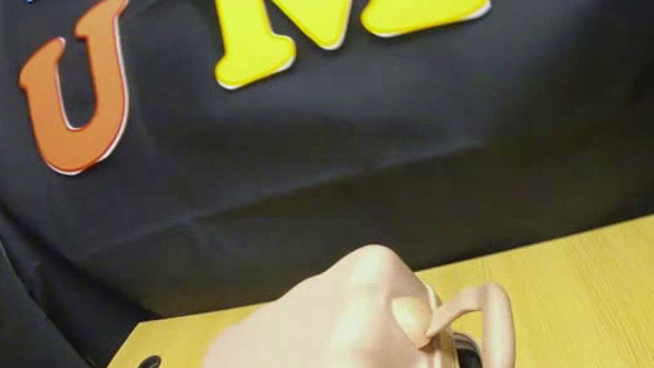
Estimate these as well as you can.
What is the depth value of the surface at (471, 44) (cm)?
Answer:
40.5 cm
What's the camera depth reading for the surface at (190, 275) (cm)?
Answer:
60.5 cm
How far does the camera sit from the surface at (232, 243) (cm)?
Answer:
56.5 cm
Check which of the surface at (215, 176) and the surface at (468, 273) is farther from the camera.
Answer:
the surface at (215, 176)
Less than 30 cm from the camera: is that where the surface at (192, 103) is? Reply YES or NO.
Answer:
NO
How far does the surface at (161, 343) lie from the point of view of this shot (cm)?
Answer:
59.7 cm
